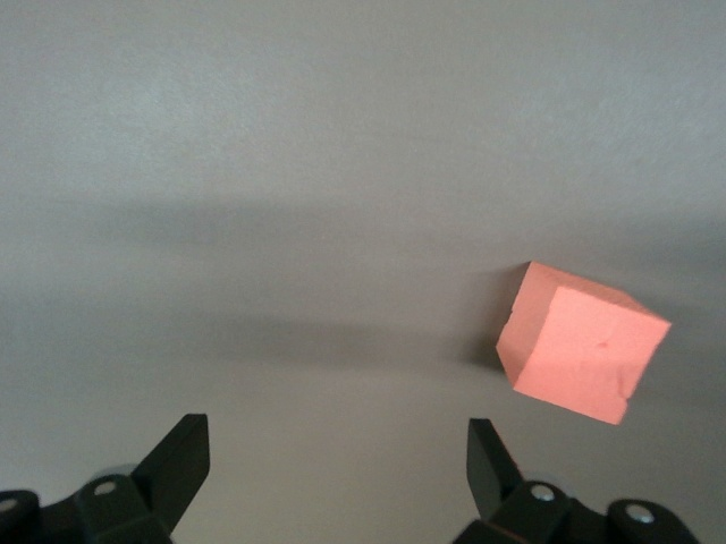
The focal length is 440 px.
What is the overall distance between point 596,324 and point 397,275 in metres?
0.12

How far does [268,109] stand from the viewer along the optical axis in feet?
0.91

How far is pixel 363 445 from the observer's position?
32.4 cm

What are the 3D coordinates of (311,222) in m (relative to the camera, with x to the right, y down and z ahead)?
(-0.036, -0.036, 0.291)

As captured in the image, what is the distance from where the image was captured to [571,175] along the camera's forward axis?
0.26m

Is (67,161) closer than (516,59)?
No

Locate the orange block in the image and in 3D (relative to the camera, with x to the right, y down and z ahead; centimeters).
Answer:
(580,340), at (11.0, 3.3, 22.5)

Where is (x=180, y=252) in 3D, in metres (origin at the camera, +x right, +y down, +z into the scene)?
(-0.131, -0.017, 0.310)

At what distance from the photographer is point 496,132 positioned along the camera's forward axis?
261 millimetres

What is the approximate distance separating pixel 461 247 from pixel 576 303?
3.20 inches

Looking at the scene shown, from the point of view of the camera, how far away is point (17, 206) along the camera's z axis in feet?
1.05

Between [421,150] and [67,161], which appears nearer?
[421,150]

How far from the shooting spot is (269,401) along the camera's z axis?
1.071ft

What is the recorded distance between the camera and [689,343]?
0.27 metres

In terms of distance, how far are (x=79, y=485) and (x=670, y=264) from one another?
0.48 metres

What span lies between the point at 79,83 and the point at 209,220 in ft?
0.41

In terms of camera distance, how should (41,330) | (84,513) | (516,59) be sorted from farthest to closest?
(41,330)
(516,59)
(84,513)

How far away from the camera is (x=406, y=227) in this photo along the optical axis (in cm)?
28.2
